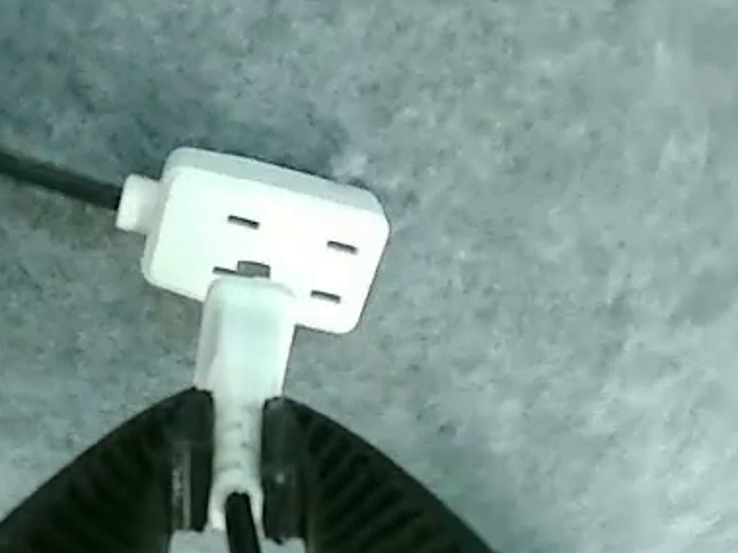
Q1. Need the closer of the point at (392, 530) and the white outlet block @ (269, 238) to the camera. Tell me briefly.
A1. The point at (392, 530), by the look of it.

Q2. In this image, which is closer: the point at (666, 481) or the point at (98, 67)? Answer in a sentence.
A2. It's the point at (98, 67).

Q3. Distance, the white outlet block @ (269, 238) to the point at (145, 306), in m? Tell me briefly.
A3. About 0.046 m, straight-line.

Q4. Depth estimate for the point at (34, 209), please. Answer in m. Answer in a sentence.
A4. It's roughly 0.196 m from the lens.

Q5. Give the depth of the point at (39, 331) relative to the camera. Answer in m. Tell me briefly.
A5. Depth: 0.210 m.

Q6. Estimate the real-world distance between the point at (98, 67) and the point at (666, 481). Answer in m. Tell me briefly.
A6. Around 0.181 m.

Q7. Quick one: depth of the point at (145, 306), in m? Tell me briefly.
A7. 0.209 m, roughly.

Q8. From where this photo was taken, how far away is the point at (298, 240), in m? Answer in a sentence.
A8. The point at (298, 240) sits about 0.183 m away.

